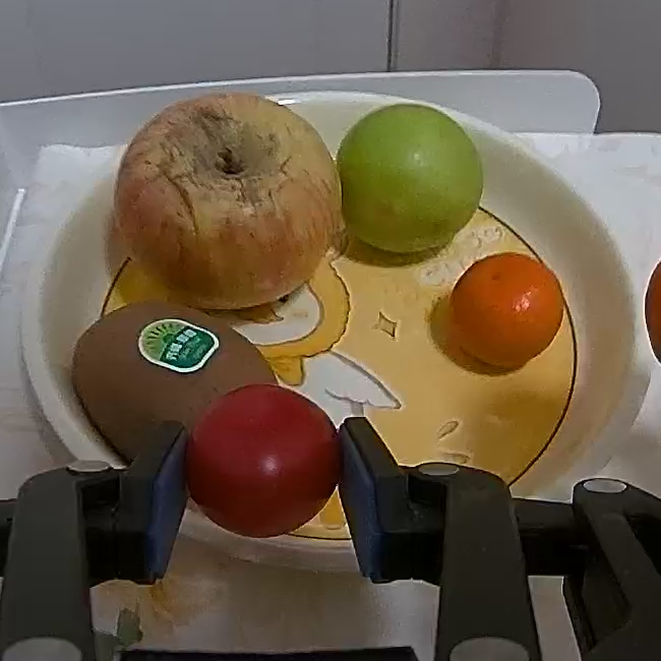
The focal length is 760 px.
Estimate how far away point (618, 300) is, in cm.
22.6
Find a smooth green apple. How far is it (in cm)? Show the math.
Position in the image: (408, 177)
Edges: (402, 104), (421, 261)
Span in pixels = √((421 - 402)² + (261 - 104)²) = 158 px
Real span ≈ 5.5 cm
Depth = focal length · real span / span in pixels = 760 · 5.5 / 158 = 26.5 cm
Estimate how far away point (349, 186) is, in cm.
25.5
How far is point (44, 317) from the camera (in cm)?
22.4
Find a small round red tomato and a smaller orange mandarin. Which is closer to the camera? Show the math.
Small round red tomato: pixel (263, 460), depth ≈ 13.5 cm
Smaller orange mandarin: pixel (508, 309), depth ≈ 22.1 cm
Compare the depths: 13.5 < 22.1
Closer: small round red tomato
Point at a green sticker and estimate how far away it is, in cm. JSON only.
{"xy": [182, 348], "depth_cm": 19.9}
